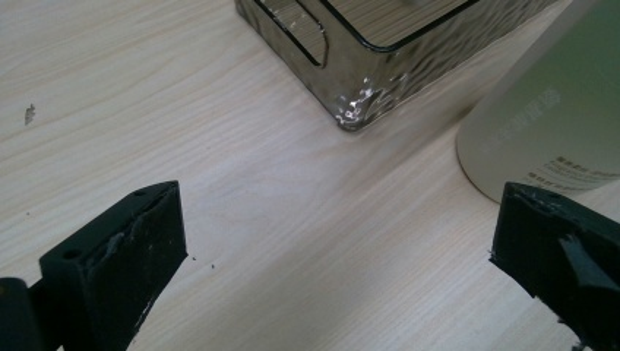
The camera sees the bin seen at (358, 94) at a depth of 7.0 inches.
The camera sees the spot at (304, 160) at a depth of 8.1 inches.
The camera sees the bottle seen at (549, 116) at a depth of 5.5 inches.
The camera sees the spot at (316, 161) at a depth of 8.1 inches.
